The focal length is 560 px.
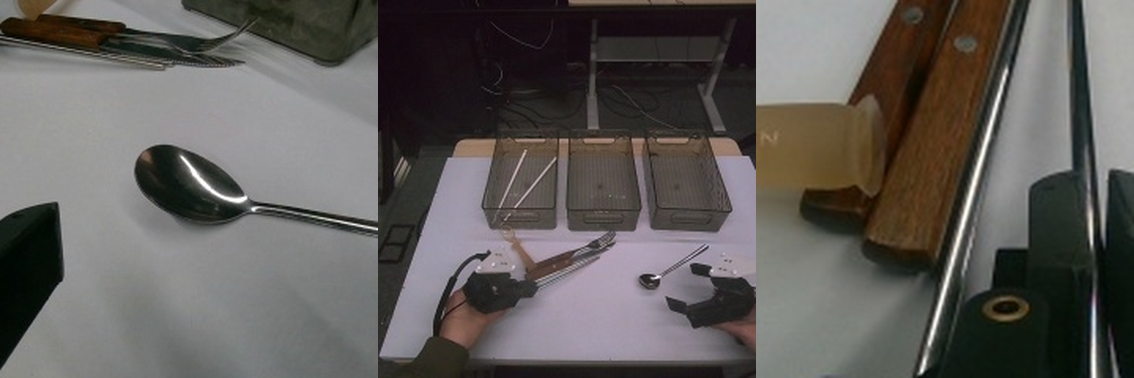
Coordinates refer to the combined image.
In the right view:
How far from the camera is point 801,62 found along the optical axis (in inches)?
6.34

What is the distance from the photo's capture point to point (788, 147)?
118 mm

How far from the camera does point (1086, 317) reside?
78mm

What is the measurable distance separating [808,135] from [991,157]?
1.90 inches

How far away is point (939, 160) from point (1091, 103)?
52 millimetres

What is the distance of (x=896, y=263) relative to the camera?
0.123m

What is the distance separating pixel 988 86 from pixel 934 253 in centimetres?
5.5

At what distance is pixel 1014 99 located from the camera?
6.13 inches

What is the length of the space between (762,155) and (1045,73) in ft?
0.267

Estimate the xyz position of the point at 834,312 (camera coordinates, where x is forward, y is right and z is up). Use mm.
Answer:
(127, -23, -27)

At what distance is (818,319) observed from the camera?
0.126 meters

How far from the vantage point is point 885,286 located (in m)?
0.129

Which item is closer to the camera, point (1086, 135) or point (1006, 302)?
point (1006, 302)

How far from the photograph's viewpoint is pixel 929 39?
154 millimetres

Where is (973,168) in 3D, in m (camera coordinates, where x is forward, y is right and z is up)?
(0.142, 0.008, 0.005)

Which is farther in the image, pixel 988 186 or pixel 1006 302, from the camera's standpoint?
pixel 988 186

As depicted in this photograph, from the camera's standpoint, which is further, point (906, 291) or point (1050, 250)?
point (906, 291)
